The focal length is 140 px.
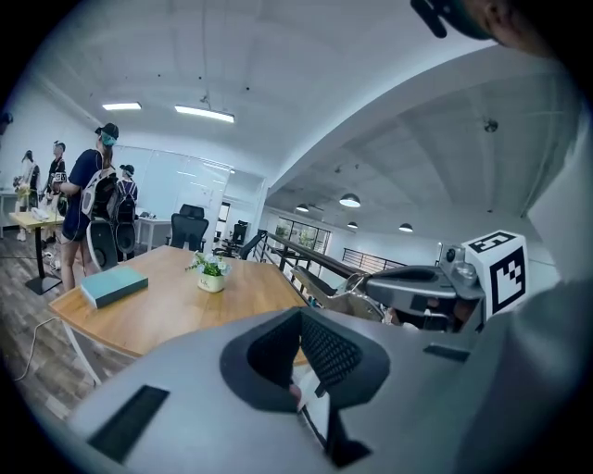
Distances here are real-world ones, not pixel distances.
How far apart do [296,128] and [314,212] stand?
367.7cm

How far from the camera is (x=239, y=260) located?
3.636 feet

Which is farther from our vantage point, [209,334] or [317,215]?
[317,215]

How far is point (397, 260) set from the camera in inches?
182.42

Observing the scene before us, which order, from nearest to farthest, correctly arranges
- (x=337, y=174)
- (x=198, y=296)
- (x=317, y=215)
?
(x=198, y=296), (x=337, y=174), (x=317, y=215)

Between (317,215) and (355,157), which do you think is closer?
(355,157)

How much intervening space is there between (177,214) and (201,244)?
25.41 inches

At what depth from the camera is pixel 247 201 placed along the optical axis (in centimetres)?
452.6

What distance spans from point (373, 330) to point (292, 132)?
3362mm

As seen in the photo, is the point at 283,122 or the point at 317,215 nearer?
the point at 283,122

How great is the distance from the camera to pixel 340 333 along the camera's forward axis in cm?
6.3

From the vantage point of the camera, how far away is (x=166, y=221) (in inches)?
90.70

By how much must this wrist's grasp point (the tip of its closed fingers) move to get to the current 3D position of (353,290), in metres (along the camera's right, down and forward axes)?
(0.065, 0.014, 0.050)

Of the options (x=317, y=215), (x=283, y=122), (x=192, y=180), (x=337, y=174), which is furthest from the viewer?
(x=317, y=215)

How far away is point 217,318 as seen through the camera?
1.282 ft

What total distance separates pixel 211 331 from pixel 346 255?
21.069 ft

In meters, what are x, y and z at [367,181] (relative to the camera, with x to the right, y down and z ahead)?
(2.130, -1.607, 3.670)

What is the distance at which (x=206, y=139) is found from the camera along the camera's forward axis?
2.73m

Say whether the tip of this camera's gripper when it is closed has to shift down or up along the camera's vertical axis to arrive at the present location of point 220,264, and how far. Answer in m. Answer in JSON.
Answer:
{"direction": "down", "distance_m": 0.059}

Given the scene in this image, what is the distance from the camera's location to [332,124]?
1.15 m

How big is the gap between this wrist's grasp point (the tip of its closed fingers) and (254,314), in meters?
0.47

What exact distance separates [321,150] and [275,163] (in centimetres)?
224.3

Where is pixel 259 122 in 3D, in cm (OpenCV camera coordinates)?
(-74.0, -242.7, 243.4)

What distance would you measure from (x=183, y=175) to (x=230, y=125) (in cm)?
161.7

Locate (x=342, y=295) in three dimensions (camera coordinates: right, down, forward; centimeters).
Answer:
(6.0, 7.5, 16.3)

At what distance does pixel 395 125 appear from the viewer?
1701mm

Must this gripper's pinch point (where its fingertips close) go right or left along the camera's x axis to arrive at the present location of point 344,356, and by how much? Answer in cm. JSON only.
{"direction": "right", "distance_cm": 1.8}
